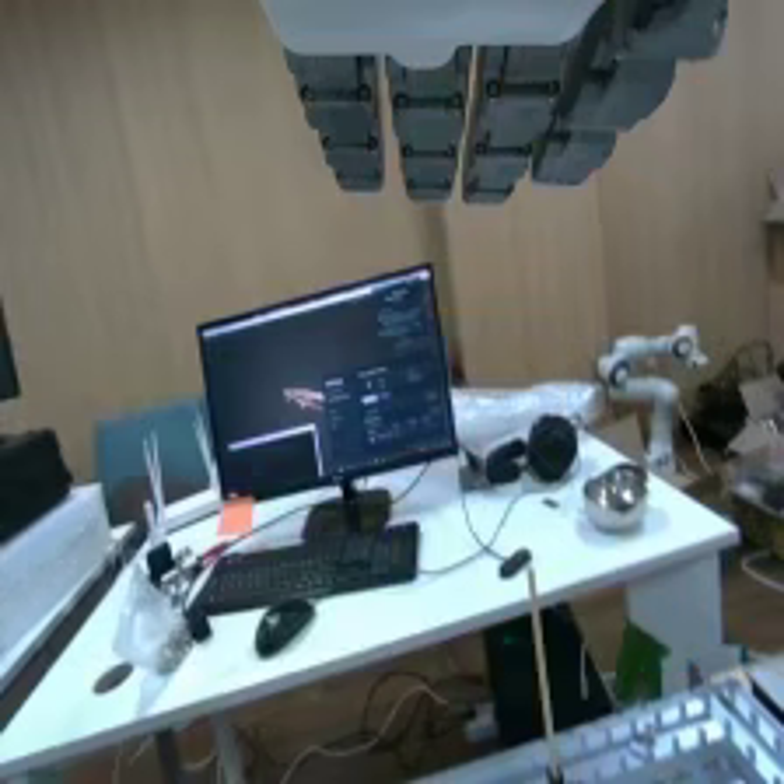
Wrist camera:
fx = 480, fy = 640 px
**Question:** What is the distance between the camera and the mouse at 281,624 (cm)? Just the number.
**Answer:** 78.3

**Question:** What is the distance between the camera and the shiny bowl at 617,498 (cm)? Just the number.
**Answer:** 86.1

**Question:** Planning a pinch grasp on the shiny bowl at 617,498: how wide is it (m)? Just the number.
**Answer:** 0.101

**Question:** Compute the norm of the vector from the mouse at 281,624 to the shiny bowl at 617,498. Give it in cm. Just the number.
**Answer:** 60.9

